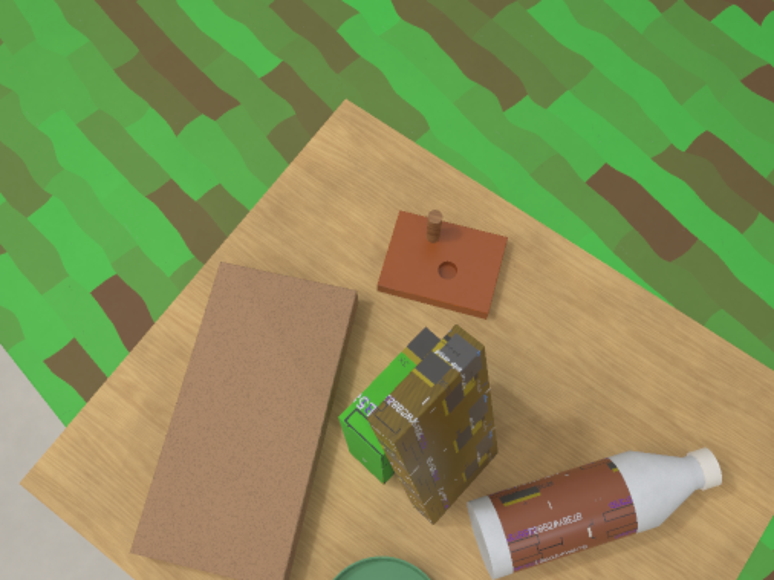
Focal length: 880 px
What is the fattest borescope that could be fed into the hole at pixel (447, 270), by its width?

0.017 m

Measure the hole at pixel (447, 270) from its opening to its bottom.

0.010 m

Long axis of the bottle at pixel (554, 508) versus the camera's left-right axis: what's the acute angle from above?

17 deg

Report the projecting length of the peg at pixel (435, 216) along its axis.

0.042 m

